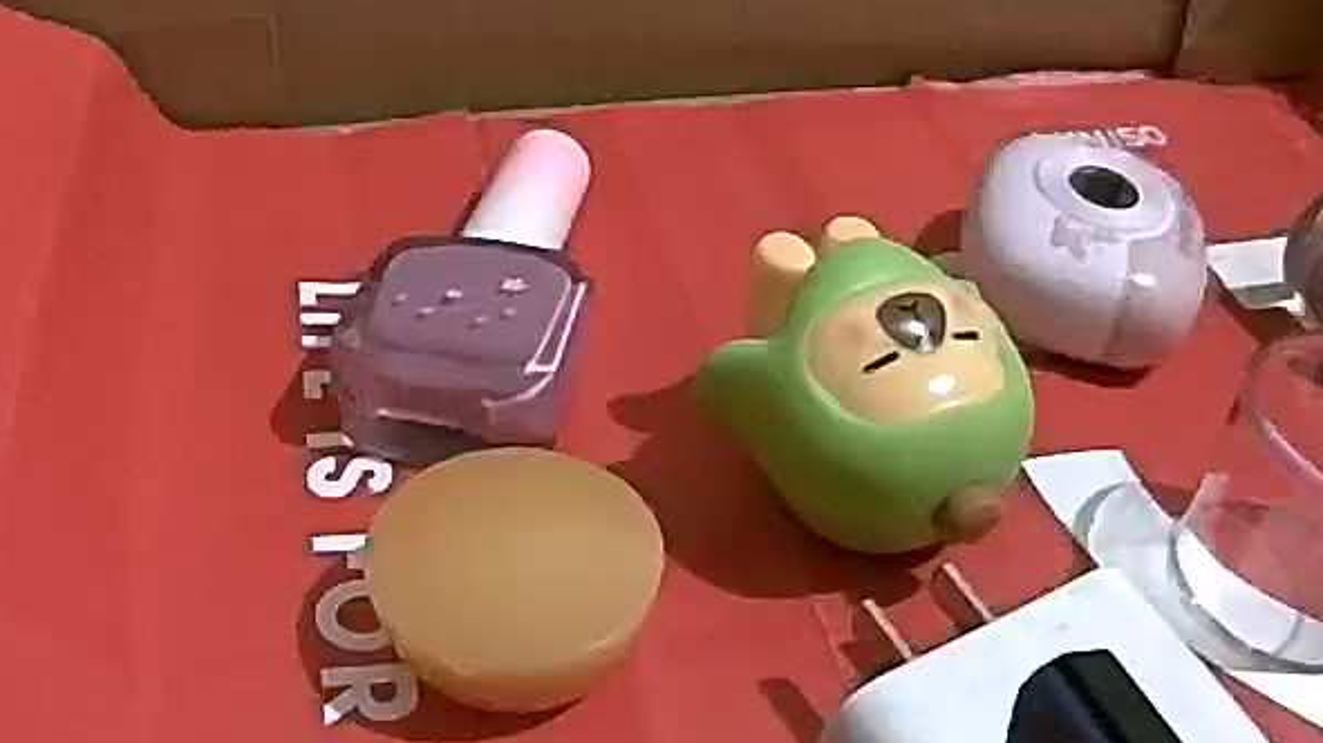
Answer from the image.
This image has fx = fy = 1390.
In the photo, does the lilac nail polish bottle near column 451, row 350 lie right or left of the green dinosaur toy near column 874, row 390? Left.
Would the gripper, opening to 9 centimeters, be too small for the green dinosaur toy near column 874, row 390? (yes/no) No.
